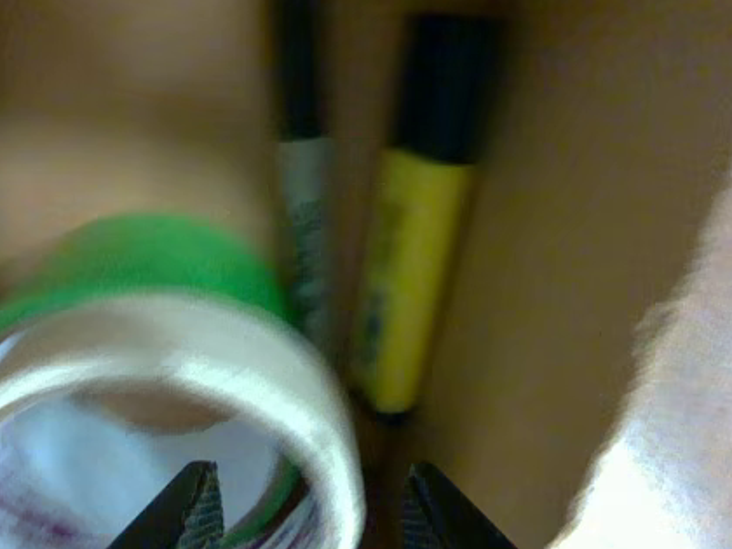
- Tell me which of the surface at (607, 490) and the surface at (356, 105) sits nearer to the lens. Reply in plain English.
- In the comparison between the surface at (607, 490) and the surface at (356, 105), the closer to the camera is the surface at (356, 105).
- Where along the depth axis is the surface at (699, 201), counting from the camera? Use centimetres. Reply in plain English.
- The depth at the surface at (699, 201) is 7.8 centimeters.
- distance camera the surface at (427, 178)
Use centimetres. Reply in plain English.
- Relative to the camera, the surface at (427, 178) sits at a depth of 14.3 centimeters.
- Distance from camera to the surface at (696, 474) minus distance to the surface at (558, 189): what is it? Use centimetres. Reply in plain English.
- The surface at (696, 474) sits deeper in the scene than the surface at (558, 189), by 12.2 centimeters.
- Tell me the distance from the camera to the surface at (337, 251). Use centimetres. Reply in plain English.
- The depth at the surface at (337, 251) is 17.2 centimeters.
